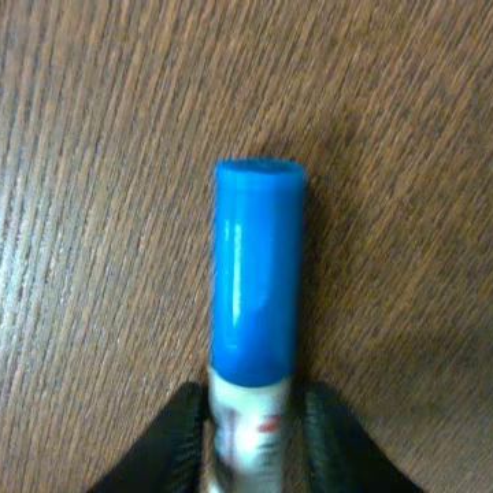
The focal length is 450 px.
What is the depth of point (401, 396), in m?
0.099
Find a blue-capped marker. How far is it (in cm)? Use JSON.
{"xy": [260, 184], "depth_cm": 7.0}
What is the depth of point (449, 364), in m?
0.096
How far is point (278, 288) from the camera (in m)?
0.076
